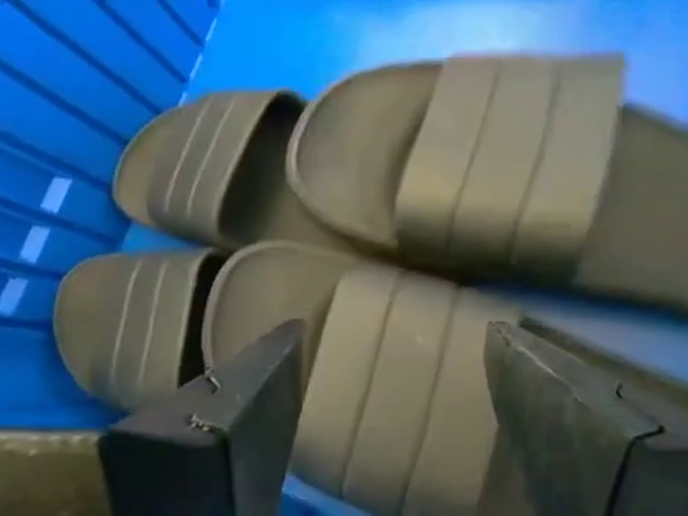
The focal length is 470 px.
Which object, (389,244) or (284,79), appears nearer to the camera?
(389,244)

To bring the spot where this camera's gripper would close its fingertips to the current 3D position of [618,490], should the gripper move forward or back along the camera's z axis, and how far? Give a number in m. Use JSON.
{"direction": "back", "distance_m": 0.051}

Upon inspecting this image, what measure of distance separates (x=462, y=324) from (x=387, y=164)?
7.8 cm

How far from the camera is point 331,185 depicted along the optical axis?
206 millimetres

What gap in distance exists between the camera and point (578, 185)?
147 mm

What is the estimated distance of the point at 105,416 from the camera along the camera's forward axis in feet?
0.931

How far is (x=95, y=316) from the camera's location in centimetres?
25.9

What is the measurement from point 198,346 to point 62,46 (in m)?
0.185

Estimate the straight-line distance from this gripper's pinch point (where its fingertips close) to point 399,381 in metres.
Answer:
0.058

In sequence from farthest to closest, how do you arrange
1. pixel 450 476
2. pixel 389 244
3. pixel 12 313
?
pixel 12 313 > pixel 389 244 > pixel 450 476

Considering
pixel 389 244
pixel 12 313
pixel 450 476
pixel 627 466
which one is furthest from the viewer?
pixel 12 313

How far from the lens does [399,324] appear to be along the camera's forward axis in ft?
0.553

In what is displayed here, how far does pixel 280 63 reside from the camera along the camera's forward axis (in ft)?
1.043

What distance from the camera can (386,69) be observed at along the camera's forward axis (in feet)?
0.677

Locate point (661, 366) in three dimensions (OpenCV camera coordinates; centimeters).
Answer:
(13.9, 4.7, 19.8)

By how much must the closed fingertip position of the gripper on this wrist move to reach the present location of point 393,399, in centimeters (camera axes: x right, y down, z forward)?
(0.5, 2.9, 5.2)

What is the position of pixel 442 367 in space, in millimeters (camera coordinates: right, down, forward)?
(34, 38, 159)

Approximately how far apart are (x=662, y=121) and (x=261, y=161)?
0.591 feet

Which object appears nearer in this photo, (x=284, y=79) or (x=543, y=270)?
(x=543, y=270)

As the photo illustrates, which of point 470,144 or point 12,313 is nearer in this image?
point 470,144

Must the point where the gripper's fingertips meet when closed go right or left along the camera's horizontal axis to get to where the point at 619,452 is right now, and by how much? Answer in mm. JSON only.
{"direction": "right", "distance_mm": 23}

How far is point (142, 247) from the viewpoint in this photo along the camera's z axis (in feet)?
1.018

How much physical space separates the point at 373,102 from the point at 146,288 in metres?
0.145

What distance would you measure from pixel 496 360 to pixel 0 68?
0.897 feet

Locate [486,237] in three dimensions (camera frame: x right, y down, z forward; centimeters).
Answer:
(5.0, -0.7, 16.2)

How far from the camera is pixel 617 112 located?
0.496 ft

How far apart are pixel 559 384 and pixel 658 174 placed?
0.454ft
